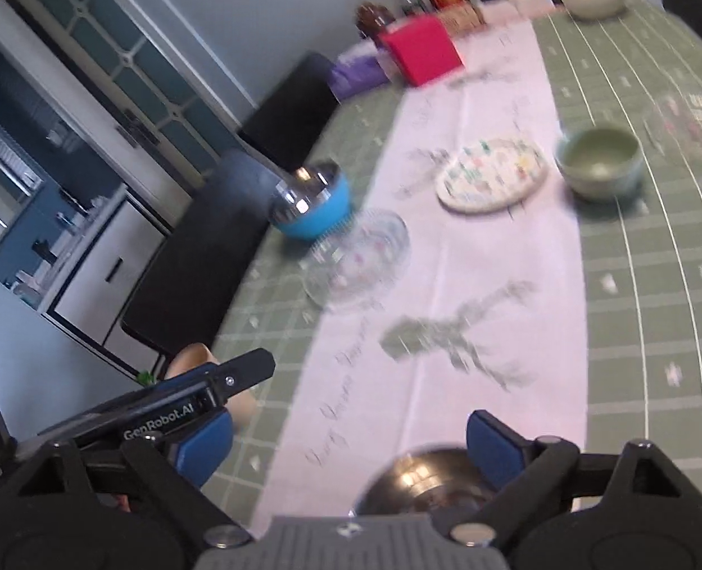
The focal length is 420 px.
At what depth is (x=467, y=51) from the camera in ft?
2.705

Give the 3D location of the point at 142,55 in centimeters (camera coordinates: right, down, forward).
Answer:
(-87.7, -99.5, 143.9)

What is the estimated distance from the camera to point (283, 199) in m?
0.635

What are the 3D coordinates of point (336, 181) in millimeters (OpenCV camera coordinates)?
(-19, -143, 569)

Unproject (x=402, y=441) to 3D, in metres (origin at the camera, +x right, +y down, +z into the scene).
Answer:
(0.045, 0.136, 0.349)

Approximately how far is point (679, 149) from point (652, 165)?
0.167 ft

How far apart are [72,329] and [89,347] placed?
12.2cm

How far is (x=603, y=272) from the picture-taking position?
1.119 feet

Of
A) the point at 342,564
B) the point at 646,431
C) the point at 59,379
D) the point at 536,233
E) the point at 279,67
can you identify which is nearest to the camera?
the point at 342,564

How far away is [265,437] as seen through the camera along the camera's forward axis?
0.436 m

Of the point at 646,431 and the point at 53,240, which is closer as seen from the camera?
the point at 646,431

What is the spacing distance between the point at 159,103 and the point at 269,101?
111.8 cm

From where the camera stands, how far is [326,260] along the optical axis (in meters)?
0.570

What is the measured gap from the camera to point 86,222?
6.404 feet

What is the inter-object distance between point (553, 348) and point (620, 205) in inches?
7.22

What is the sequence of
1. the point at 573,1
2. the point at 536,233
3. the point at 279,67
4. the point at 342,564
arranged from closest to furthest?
the point at 342,564 < the point at 536,233 < the point at 573,1 < the point at 279,67

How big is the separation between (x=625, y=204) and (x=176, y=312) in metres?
0.618

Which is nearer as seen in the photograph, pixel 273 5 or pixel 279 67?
pixel 273 5

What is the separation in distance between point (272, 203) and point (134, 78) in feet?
5.005

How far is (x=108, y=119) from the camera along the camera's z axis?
174.1 centimetres

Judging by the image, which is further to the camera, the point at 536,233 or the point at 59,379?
the point at 59,379

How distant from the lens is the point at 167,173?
2039 mm

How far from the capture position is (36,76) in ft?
4.557
